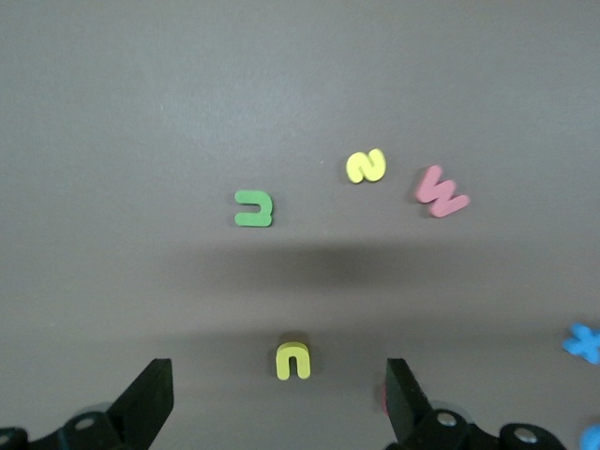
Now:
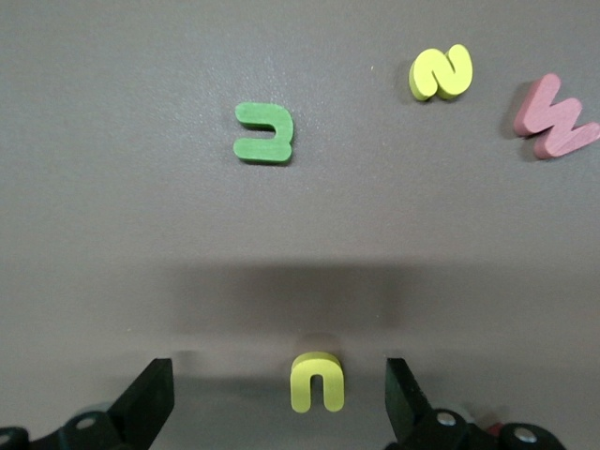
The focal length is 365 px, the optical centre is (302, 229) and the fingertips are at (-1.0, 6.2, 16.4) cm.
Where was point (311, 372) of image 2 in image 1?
[289, 355]
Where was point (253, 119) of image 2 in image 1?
[246, 201]
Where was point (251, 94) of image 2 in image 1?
[244, 185]
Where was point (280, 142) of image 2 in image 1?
[264, 215]
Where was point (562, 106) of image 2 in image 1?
[442, 185]
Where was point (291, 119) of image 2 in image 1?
[270, 200]
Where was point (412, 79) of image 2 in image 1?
[347, 171]
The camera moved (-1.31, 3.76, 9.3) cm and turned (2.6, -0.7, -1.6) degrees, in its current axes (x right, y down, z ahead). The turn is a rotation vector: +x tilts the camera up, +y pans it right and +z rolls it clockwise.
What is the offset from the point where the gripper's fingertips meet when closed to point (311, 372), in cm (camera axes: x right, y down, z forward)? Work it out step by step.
Same point in image 1: (289, 355)
Lens distortion: small
Corrected for the turn = (289, 355) rotated by (-2.6, 0.7, 1.6) degrees = (289, 373)
Disparity in x = 289 - 311 = -22 px
Pixels from centre = 289 - 302 = -13 px
Depth = (focal length · move right - pixels from centre · move ahead) / disparity = (365 · (-1.31) - (-13) · 9.3) / (-22) = (-478.15 - (-120.9)) / (-22) = -357.25 / (-22) = 16.2 cm
Right of the camera = (x - centre x) · depth / focal length = (311 - 302) · 16.2 / 365 = 0.4 cm
Down from the camera = (y - centre y) · depth / focal length = (372 - 229) · 16.2 / 365 = 6.3 cm
Offset = (right, down, depth) - fingertips = (0.4, 6.3, 16.2) - (-1.0, 6.2, 16.4) = (1.4, 0.1, -0.2) cm
Between the fingers? yes
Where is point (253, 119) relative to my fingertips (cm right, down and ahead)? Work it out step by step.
Same point in image 1: (246, 201)
Lens distortion: small
Corrected for the turn = (246, 201) rotated by (-2.6, 0.7, 1.6) degrees = (251, 216)
Disparity in y = 216 - 119 = 97 px
Pixels from centre = 216 - 229 = -13 px
Depth = (focal length · move down - pixels from centre · move ahead) / disparity = (365 · 3.76 - (-13) · 9.3) / 97 = (1372.4 - (-120.9)) / 97 = 1493.3 / 97 = 15.4 cm
Right of the camera = (x - centre x) · depth / focal length = (253 - 302) · 15.4 / 365 = -2.1 cm
Down from the camera = (y - centre y) · depth / focal length = (119 - 229) · 15.4 / 365 = -4.6 cm
Offset = (right, down, depth) - fingertips = (-2.1, -4.6, 15.4) - (-1.0, 6.2, 16.4) = (-1.1, -10.8, -1.0) cm
Between the fingers? no
